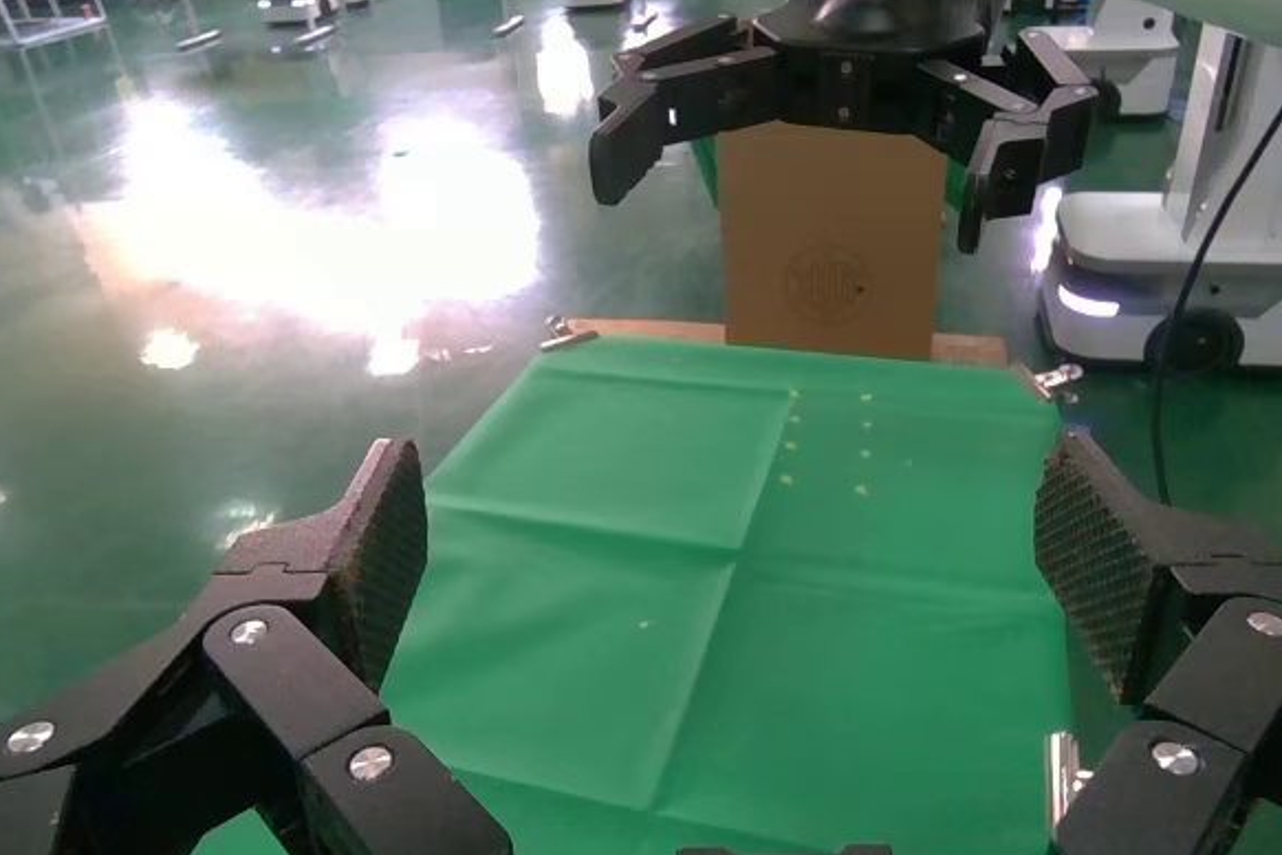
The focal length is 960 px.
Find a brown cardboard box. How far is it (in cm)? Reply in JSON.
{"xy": [831, 195], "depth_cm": 171.0}
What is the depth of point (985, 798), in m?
0.636
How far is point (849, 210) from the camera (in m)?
1.722
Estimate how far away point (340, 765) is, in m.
0.086
